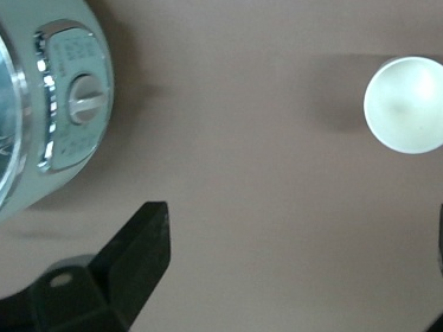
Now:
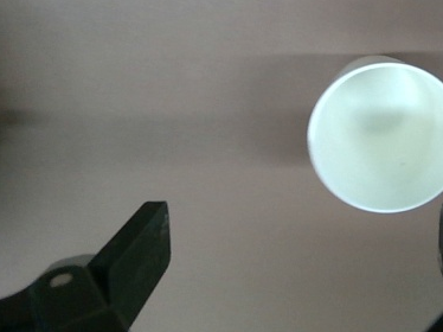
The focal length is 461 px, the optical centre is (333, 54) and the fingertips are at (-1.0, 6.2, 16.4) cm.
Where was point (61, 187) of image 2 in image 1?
[180, 143]
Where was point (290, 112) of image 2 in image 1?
[344, 93]
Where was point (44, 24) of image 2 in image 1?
[177, 27]
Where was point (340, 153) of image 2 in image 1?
[379, 120]
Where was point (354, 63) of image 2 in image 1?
[390, 60]
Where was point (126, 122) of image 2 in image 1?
[229, 97]
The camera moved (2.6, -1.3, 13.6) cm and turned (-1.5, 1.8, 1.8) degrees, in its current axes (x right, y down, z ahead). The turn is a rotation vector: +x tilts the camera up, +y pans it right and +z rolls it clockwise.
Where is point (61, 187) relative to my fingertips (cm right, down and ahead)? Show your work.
Same point in image 1: (180, 143)
Lens distortion: small
Without the rotation = (180, 143) rotated by (1.5, -1.8, -1.8) degrees = (167, 136)
Shift in x = 167 − 61 = 106 px
Pixels from centre = 167 − 333 = -166 px
Depth = (focal length × move right − pixels from centre × move ahead) ÷ shift = (461 × 2.6 − (-166) × 13.6) ÷ 106 = (1198.6 − (-2257.6)) ÷ 106 = 3456.2 ÷ 106 = 32.6 cm
Right of the camera ≈ -19.5 cm
Down from the camera ≈ 9.5 cm
From the fingertips = (right, down, depth) − fingertips = (-19.5, 9.5, 32.6) − (-1.0, 6.2, 16.4) = (-18.5, 3.3, 16.2) cm
Between the fingers? no
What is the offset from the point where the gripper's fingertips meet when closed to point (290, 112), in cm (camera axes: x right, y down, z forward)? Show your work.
Same point in image 1: (344, 93)
Lens distortion: small
Without the rotation = (344, 93) rotated by (1.5, -1.8, -1.8) degrees = (331, 81)
Shift in x = 331 − 290 = 41 px
Pixels from centre = 331 − 333 = -2 px
Depth = (focal length × move right − pixels from centre × move ahead) ÷ shift = (461 × 2.6 − (-2) × 13.6) ÷ 41 = (1198.6 − (-27.2)) ÷ 41 = 1225.8 ÷ 41 = 29.9 cm
Right of the camera = (x − centre x) × depth ÷ focal length = (290 − 333) × 29.9 ÷ 461 = -2.8 cm
Down from the camera = (y − centre y) × depth ÷ focal length = (112 − 54) × 29.9 ÷ 461 = 3.8 cm
From the fingertips = (right, down, depth) − fingertips = (-2.8, 3.8, 29.9) − (-1.0, 6.2, 16.4) = (-1.8, -2.4, 13.5) cm
Between the fingers? no
